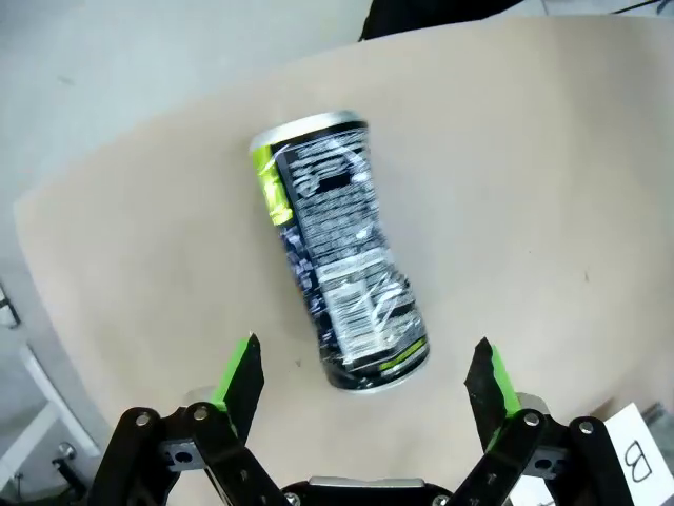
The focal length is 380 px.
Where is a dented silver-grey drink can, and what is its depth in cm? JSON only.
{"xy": [340, 253], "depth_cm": 14.6}
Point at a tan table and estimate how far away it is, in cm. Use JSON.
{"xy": [548, 159], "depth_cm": 19.6}
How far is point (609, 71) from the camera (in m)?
0.189
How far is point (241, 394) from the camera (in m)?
0.120
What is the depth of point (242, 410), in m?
0.118
